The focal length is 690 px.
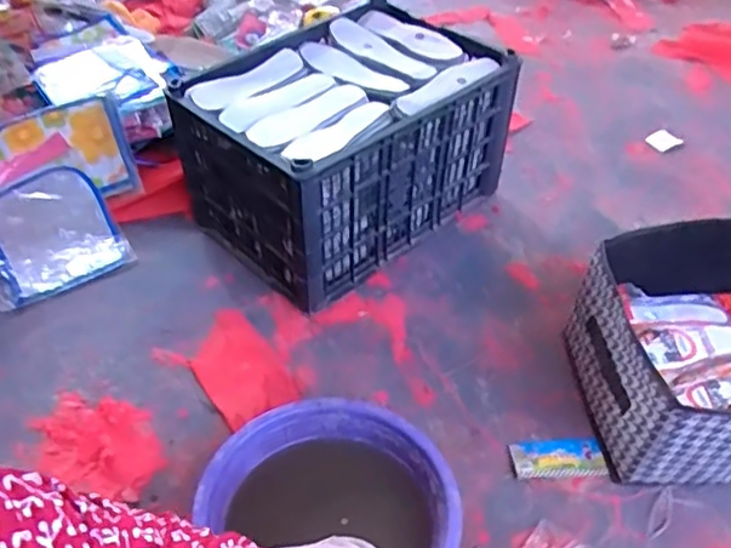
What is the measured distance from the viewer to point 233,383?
1.034 m

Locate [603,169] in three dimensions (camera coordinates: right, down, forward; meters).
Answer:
(0.491, -0.216, 1.451)

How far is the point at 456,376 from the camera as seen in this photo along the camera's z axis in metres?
1.039

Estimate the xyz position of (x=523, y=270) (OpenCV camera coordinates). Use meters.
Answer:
(0.272, -0.005, 1.200)

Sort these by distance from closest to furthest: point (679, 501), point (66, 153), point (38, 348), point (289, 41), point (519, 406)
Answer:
point (679, 501) → point (519, 406) → point (38, 348) → point (289, 41) → point (66, 153)

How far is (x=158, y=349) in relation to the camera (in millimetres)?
1043

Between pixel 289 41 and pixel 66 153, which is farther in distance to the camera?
pixel 66 153

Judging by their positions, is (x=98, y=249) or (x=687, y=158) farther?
(x=687, y=158)

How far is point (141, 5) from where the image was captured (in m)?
2.091

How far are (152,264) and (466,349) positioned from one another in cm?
58.9

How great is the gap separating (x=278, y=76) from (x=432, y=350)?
0.526m

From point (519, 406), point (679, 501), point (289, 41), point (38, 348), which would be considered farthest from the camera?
point (289, 41)

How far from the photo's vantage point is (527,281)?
1.184 meters

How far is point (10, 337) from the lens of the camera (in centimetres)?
114.2

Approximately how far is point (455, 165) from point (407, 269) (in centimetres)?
20.1

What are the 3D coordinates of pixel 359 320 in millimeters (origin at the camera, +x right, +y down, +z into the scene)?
(-10, 77, 1122)

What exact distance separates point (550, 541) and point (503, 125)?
72.4 cm

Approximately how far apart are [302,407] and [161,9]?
170.2 centimetres

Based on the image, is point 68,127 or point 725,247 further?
point 68,127

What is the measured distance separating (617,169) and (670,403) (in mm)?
782

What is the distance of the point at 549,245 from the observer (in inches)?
49.97

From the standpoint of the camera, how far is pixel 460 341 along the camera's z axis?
1091 millimetres

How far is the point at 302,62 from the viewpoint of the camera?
3.900 feet
